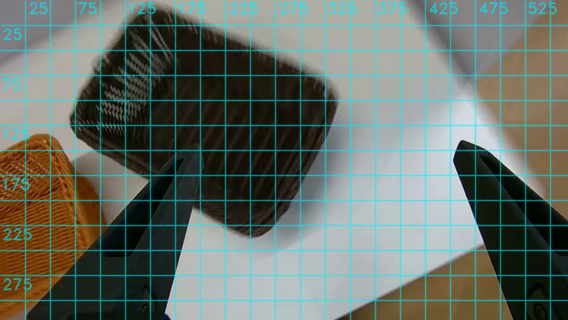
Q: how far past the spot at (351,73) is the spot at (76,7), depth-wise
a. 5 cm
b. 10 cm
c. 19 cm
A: b.
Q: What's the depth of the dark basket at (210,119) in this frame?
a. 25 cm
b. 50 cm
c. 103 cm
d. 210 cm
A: b.
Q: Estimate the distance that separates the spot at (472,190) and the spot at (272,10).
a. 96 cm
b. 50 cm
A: b.
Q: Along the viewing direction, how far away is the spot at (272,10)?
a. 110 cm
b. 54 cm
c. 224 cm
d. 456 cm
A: b.
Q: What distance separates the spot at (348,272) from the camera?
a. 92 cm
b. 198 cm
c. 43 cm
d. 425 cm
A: c.
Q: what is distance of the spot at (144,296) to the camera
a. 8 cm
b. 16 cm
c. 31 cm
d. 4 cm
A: a.
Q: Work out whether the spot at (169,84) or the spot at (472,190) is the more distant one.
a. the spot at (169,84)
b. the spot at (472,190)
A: a.
